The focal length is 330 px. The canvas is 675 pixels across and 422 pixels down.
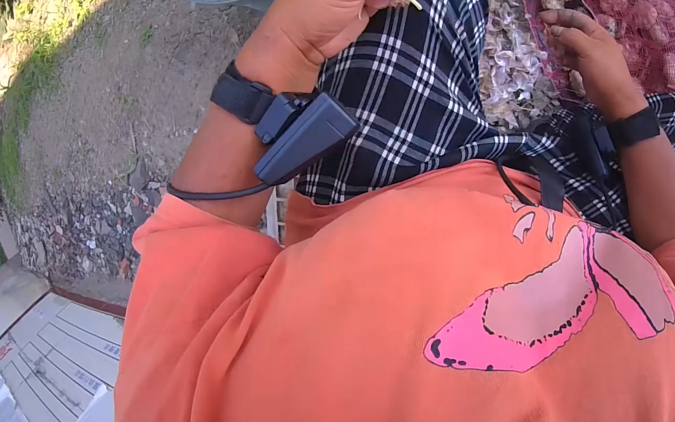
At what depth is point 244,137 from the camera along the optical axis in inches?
8.35

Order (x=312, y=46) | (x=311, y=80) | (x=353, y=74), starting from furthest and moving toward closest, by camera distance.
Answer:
(x=353, y=74), (x=311, y=80), (x=312, y=46)

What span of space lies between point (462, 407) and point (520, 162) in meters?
0.26

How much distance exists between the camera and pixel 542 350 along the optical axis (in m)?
0.13

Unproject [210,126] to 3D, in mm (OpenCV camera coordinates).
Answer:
(-93, -59, 217)

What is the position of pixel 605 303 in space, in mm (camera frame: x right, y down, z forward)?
(151, 57, 134)

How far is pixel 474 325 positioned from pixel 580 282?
90 millimetres

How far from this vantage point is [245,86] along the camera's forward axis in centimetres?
19.4

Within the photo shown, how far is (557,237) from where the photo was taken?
16.9 cm

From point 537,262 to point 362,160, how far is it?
0.528ft

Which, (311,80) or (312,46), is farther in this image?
(311,80)

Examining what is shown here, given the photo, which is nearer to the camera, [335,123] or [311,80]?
[335,123]

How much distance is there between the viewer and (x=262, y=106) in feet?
0.65

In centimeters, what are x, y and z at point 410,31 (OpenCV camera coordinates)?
(5.6, -14.4, 22.9)

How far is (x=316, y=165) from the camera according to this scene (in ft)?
1.01

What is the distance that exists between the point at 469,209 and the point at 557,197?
0.12 metres

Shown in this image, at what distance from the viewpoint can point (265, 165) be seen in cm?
20.4

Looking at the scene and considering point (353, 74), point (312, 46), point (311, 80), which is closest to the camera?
point (312, 46)

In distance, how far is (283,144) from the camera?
199 millimetres

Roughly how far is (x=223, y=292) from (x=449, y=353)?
0.13 metres

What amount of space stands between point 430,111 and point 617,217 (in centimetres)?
23.9

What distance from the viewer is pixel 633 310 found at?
0.12 m
